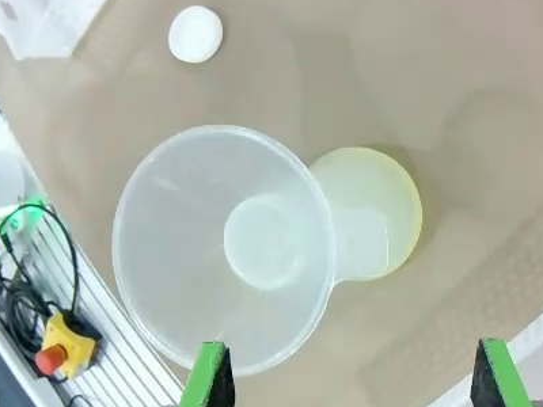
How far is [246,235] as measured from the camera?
0.245 meters

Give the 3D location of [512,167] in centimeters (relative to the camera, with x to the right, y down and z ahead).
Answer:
(17.7, -2.8, 33.3)

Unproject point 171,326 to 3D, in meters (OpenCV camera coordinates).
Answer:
(-0.045, 0.053, 0.210)

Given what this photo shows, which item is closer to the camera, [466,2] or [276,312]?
[276,312]

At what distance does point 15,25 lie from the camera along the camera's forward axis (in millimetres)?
499

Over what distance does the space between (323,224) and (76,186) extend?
431 millimetres

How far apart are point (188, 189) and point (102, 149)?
33.0 centimetres

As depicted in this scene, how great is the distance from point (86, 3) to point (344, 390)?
0.473m

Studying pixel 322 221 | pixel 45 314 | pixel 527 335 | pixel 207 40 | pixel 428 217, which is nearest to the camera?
pixel 322 221

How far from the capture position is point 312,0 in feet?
1.296

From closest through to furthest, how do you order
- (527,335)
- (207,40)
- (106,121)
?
(527,335), (207,40), (106,121)

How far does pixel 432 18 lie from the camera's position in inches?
13.84

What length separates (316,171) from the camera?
1.283 ft

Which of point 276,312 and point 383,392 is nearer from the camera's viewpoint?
point 276,312

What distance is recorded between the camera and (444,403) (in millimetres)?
323

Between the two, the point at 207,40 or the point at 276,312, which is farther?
the point at 207,40

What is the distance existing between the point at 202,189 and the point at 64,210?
1.267 feet

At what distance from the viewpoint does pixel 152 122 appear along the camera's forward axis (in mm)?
478

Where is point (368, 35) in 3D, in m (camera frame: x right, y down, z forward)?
(0.075, -0.136, 0.376)

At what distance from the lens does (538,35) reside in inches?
12.45

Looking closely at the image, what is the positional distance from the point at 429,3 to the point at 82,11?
365 mm

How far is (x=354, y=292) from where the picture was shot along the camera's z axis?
39.6cm

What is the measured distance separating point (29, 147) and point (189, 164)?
461 mm
